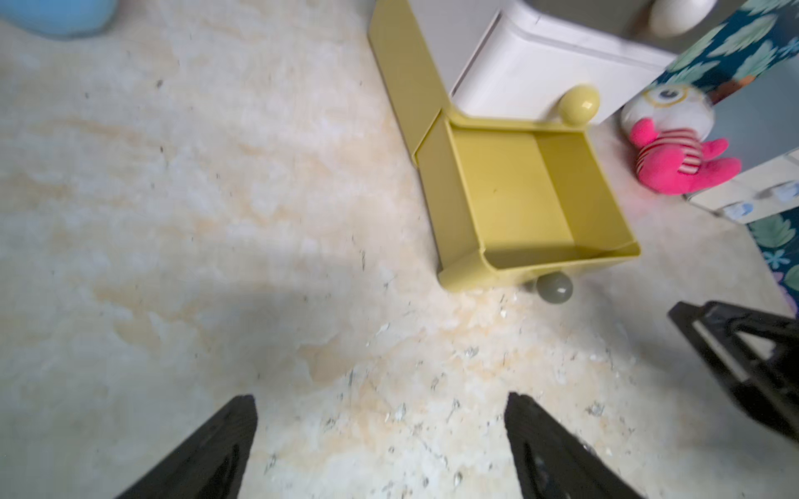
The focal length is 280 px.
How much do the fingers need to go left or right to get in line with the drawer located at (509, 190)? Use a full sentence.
To be in line with the drawer located at (509, 190), the fingertips should slide 0.145 metres right.
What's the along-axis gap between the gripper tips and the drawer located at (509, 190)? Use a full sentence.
Depth-wise, along the approach, the drawer located at (509, 190) lies in front of the fingers by 0.260 metres.
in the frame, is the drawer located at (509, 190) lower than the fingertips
No.
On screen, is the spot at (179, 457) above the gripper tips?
No.
